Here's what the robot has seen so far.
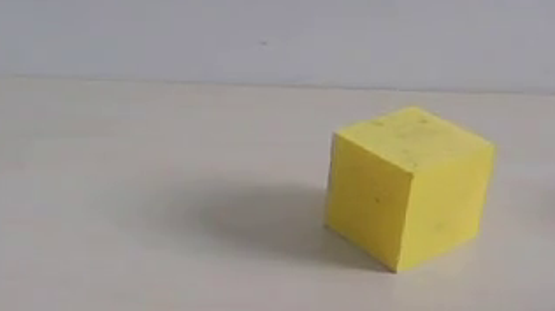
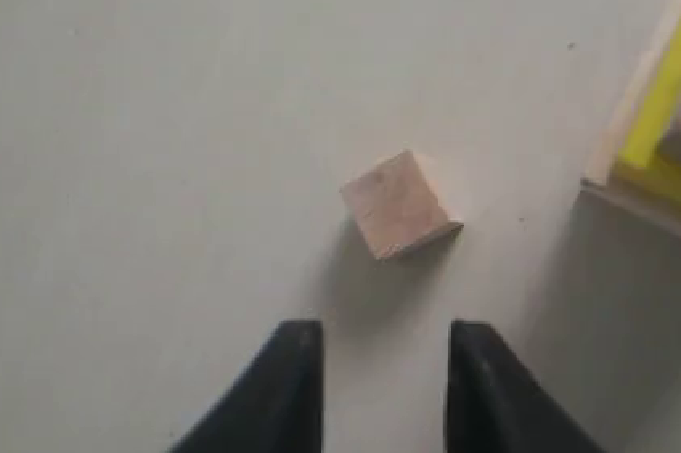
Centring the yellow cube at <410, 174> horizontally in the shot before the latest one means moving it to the left.
